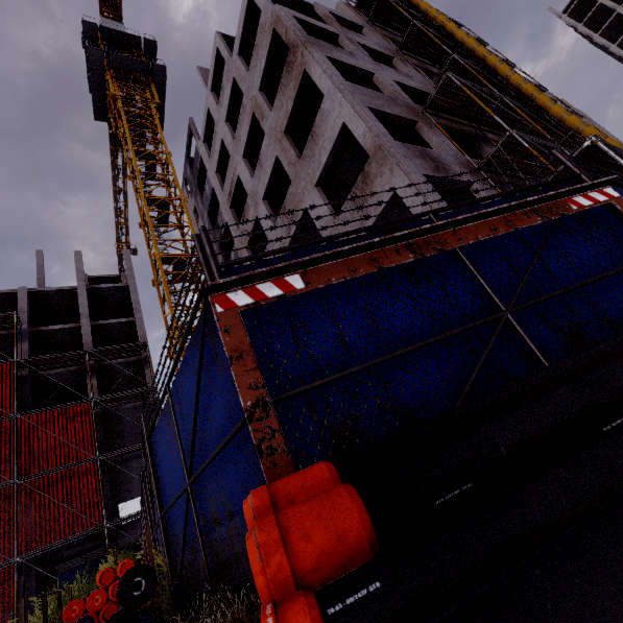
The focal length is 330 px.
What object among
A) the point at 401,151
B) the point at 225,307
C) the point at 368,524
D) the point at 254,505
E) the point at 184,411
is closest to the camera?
the point at 368,524

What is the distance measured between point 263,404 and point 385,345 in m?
1.05

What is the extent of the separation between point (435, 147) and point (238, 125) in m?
13.3

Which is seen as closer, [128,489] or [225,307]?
[225,307]

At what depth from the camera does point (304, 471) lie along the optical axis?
145 centimetres

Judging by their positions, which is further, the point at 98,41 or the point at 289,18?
the point at 98,41

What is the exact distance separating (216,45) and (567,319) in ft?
92.9

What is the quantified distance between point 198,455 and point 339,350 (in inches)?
77.9

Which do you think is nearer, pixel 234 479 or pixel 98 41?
pixel 234 479

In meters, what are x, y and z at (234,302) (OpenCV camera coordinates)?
(-0.48, -0.06, 2.07)

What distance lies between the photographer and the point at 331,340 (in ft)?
7.86

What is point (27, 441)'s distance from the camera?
2056 centimetres

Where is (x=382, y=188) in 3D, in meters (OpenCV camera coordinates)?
(2.43, -4.20, 11.45)

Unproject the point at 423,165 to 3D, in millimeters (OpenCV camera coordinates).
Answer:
(3780, -4928, 11317)

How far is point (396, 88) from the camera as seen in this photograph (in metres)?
15.8

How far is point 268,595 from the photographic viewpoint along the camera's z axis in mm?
1003

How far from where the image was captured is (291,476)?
4.72ft

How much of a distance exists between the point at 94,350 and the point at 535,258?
1139 inches

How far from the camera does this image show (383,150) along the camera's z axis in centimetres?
1124

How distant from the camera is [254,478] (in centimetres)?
228

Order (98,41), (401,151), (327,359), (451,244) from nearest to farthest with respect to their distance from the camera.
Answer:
(327,359), (451,244), (401,151), (98,41)

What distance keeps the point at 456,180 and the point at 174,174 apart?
19.1 meters

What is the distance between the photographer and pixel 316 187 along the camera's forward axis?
1491 cm
